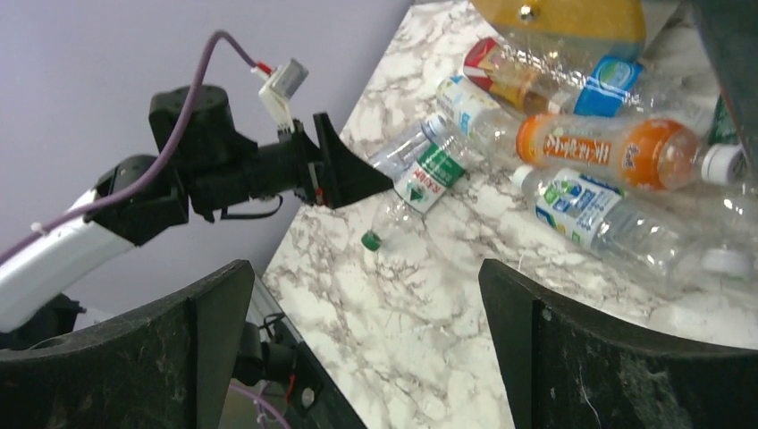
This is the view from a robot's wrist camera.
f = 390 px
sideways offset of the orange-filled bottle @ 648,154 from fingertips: 235 mm right
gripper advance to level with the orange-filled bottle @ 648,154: 165 mm
